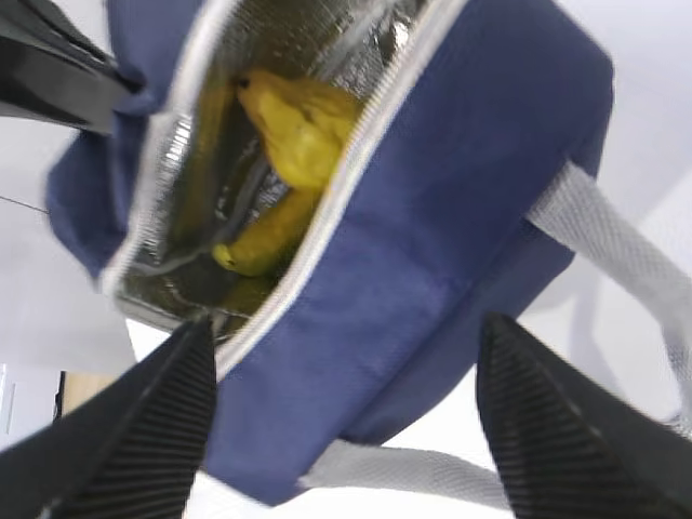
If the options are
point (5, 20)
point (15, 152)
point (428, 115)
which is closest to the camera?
point (428, 115)

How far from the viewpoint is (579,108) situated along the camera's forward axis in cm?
13.3

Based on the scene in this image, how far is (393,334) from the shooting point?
0.494 ft

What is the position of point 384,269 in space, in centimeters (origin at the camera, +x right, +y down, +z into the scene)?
(1.0, 0.8, 14.8)

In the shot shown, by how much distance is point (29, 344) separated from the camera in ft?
3.867

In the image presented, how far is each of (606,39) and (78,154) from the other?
286 millimetres

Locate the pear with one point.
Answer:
[298, 131]

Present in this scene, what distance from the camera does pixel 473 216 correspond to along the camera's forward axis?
0.451 feet

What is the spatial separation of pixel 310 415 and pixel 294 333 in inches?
1.05

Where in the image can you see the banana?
[265,238]

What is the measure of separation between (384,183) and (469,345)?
62 mm

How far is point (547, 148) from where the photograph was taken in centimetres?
13.3

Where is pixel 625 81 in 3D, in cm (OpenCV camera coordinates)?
(15.0, -8.5, 28.9)

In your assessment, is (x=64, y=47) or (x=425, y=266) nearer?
(x=425, y=266)

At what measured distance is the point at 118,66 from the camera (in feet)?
0.755

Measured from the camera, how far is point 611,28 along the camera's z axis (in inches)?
11.88

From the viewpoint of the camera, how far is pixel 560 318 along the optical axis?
246 millimetres

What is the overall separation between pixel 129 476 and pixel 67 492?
0.017 meters

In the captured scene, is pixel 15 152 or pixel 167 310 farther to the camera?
pixel 15 152
